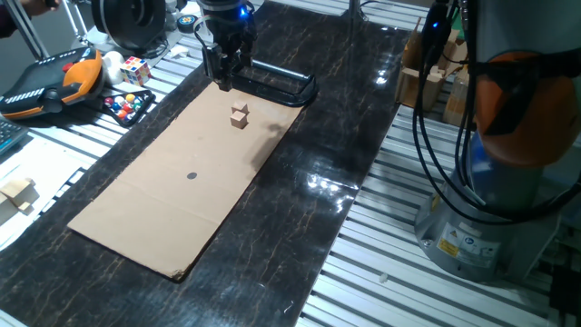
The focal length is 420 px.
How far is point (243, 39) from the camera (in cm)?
78.9
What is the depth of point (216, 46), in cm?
74.0
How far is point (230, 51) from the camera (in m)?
0.761
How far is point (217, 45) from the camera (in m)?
0.742
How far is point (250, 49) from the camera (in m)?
0.839
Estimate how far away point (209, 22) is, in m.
0.722
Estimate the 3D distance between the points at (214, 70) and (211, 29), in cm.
7.0
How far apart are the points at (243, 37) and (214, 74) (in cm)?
9.5
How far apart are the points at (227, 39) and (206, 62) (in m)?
0.056
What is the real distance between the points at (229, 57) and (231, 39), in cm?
3.3
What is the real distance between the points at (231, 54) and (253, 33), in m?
0.088
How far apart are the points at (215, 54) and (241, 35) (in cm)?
7.3
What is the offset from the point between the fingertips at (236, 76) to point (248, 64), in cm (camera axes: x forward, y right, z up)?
2.1, 2.2, 3.1
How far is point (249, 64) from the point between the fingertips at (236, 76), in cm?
4.3
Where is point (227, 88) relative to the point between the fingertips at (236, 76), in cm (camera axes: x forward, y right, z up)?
-3.6, -1.3, -3.0
